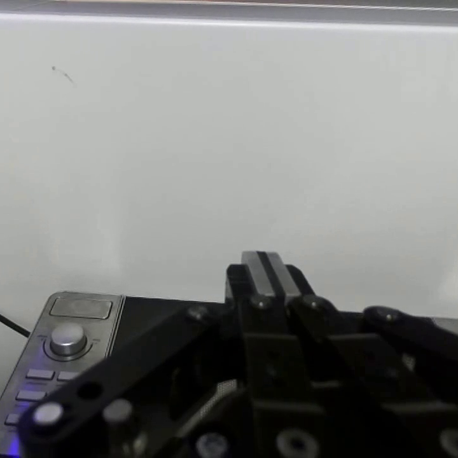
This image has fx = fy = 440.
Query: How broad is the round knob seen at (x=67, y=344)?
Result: Looks like 31 mm.
